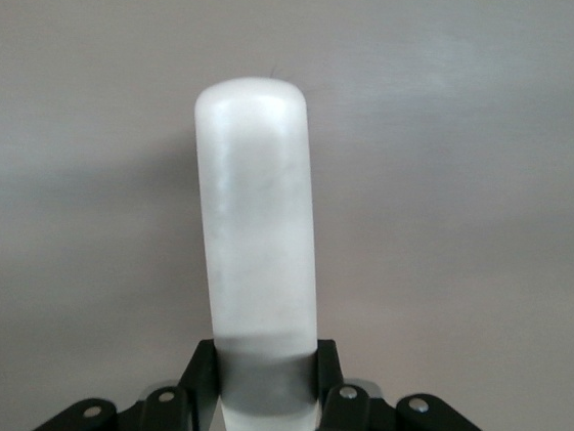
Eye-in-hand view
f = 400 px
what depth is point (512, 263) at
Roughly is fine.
About 0.28 metres.
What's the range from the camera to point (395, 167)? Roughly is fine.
Around 0.27 metres.
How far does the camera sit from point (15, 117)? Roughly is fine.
I'd estimate 0.27 metres.
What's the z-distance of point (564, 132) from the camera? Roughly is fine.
About 0.26 metres from the camera.
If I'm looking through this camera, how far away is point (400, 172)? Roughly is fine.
0.27 metres from the camera.
